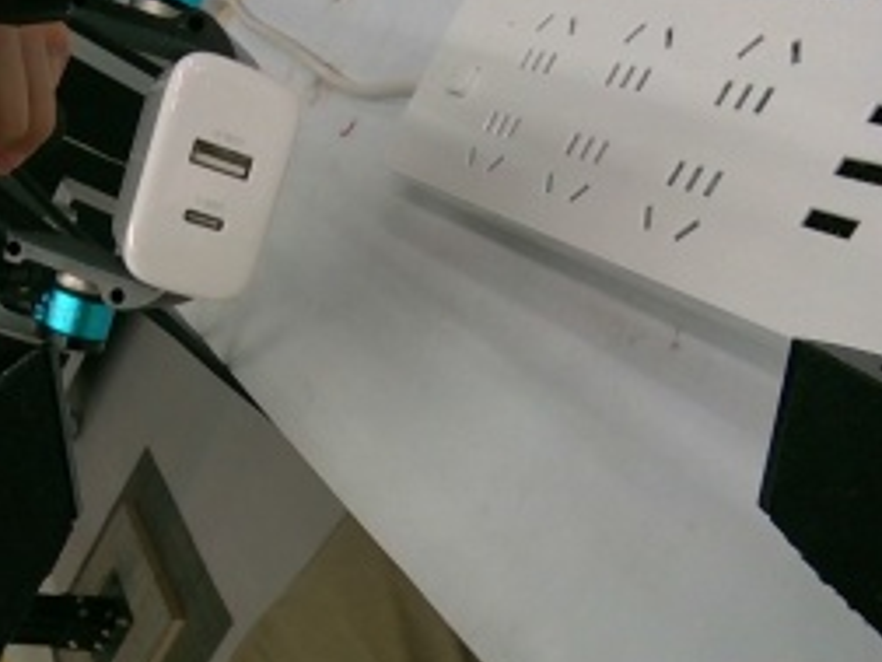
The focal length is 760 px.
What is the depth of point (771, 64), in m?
0.205
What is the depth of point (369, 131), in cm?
38.9
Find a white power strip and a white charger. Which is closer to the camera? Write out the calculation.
White power strip: at (803, 155), depth ≈ 19.1 cm
White charger: at (215, 127), depth ≈ 15.1 cm
Comparison: 15.1 < 19.1
Answer: white charger
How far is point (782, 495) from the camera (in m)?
0.098
